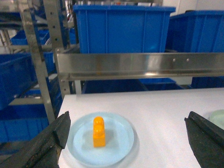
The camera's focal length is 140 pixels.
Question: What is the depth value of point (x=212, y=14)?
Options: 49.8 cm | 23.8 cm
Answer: 49.8 cm

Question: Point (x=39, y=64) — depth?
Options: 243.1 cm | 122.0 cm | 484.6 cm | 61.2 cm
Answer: 61.2 cm

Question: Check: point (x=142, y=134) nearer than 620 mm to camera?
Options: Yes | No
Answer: Yes

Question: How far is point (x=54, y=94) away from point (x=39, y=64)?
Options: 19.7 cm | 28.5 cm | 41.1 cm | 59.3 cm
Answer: 19.7 cm

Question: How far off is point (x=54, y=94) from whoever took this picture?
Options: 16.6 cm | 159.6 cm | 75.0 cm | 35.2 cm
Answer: 75.0 cm

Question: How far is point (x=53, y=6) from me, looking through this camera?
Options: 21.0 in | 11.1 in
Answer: 21.0 in

